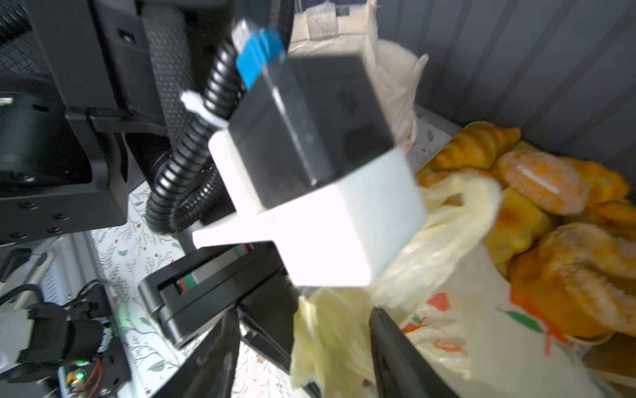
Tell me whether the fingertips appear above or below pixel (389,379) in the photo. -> The fingertips appear above pixel (389,379) in the photo.
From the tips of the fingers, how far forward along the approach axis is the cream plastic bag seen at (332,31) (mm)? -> The forward offset of the cream plastic bag seen at (332,31) from the gripper's fingertips along the gripper's axis is 298 millimetres.
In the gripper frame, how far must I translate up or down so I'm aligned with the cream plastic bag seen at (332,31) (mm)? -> In the tool frame, the up-or-down offset from the tool line to the cream plastic bag seen at (332,31) is 136 millimetres up.
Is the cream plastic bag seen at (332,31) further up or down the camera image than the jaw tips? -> The cream plastic bag seen at (332,31) is further up in the camera image.
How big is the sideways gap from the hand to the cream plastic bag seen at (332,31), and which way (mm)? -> Taken left-right from the claw, the cream plastic bag seen at (332,31) is located 39 millimetres to the right.
